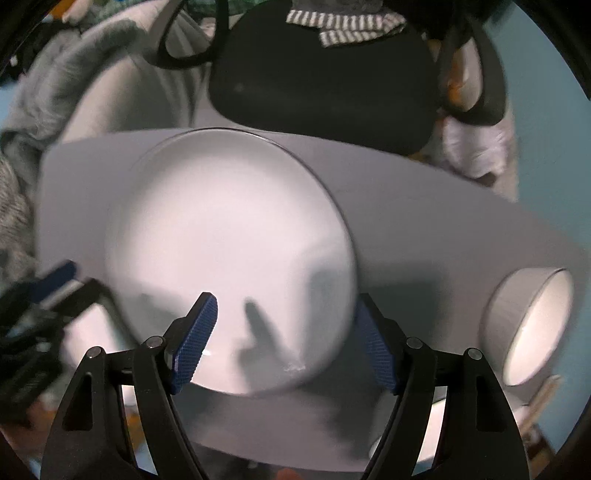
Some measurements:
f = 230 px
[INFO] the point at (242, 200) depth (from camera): 129 mm
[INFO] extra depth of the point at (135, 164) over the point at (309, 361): 28 mm
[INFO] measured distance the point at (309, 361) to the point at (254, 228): 88 mm
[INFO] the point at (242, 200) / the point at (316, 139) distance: 62 mm
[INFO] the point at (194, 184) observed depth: 128 mm
